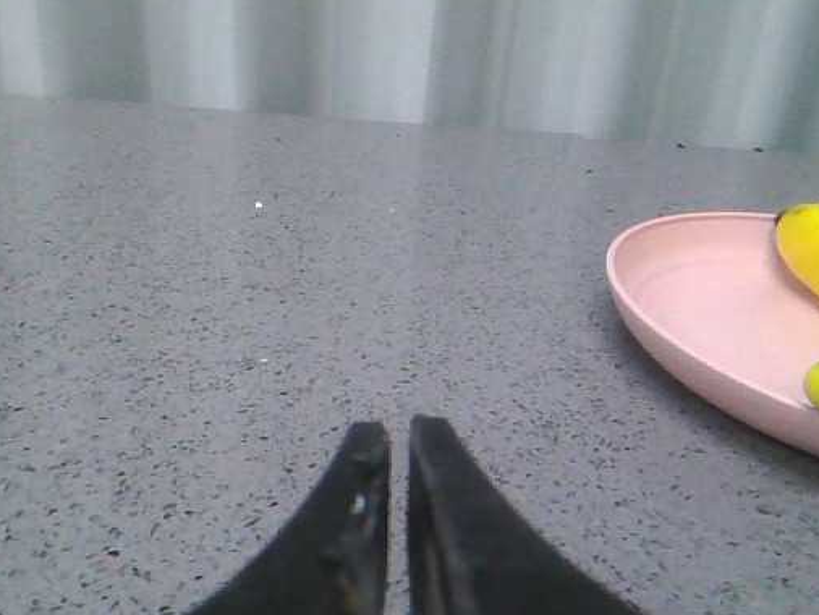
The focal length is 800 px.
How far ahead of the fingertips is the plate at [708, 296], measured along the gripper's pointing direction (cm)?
Around 23.7 cm
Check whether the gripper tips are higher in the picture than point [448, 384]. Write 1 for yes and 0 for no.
0
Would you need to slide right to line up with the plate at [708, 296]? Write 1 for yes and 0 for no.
1
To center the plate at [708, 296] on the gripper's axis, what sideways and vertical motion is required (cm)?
Right 14.3 cm / down 5.9 cm
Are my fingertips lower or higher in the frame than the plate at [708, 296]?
Lower
